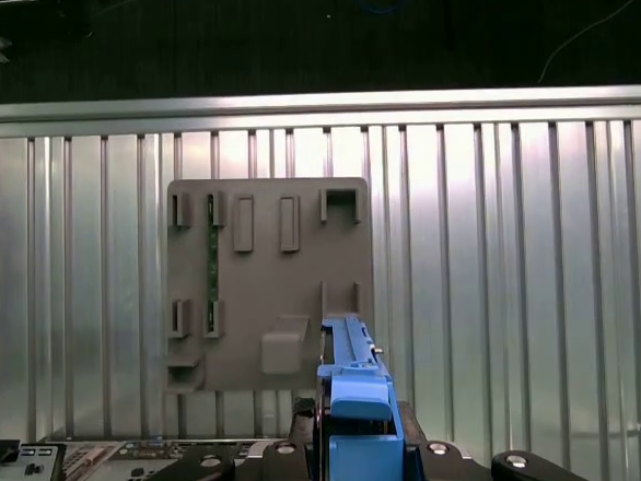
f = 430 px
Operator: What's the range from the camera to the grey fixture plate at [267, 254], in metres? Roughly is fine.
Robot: 0.44 metres
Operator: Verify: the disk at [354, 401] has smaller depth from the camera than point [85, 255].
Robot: yep
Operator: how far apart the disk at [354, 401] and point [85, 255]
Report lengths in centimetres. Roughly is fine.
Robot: 43 centimetres
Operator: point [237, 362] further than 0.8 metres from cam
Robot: nope
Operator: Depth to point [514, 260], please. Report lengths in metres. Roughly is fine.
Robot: 0.45 metres
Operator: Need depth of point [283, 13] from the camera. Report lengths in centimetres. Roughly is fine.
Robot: 125 centimetres
